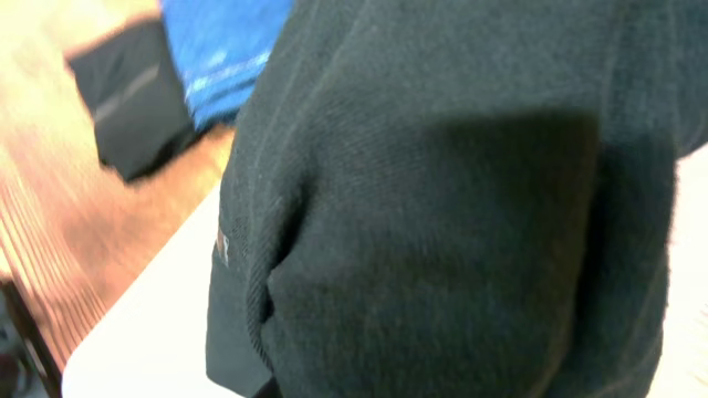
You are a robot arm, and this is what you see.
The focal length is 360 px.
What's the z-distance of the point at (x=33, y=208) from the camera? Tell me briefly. Somewhere near 20.1 inches.
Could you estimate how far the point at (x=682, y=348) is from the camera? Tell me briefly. 11.0 inches.
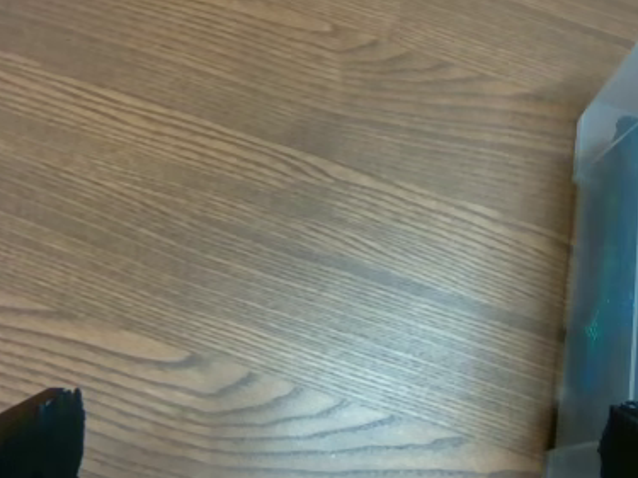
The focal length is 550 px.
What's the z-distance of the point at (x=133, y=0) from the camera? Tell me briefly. Somewhere near 17.5 inches.
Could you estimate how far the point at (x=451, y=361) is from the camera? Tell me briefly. 14.7 inches.
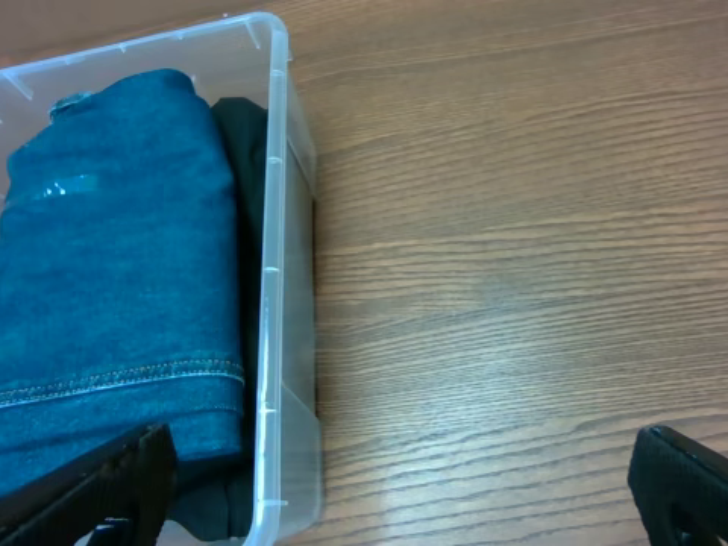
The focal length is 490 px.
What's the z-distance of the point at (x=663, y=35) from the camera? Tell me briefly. Somewhere near 18.4 inches.
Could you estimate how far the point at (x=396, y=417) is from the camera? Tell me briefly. 14.6 inches.
